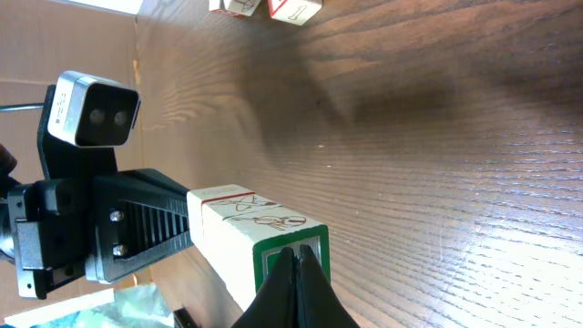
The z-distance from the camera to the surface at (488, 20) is one hundred thirty-five millimetres.
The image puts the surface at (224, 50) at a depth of three hundred sixty-nine millimetres.
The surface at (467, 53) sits one hundred forty-three millimetres from the camera.
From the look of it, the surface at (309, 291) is sixty-five millimetres from the camera.
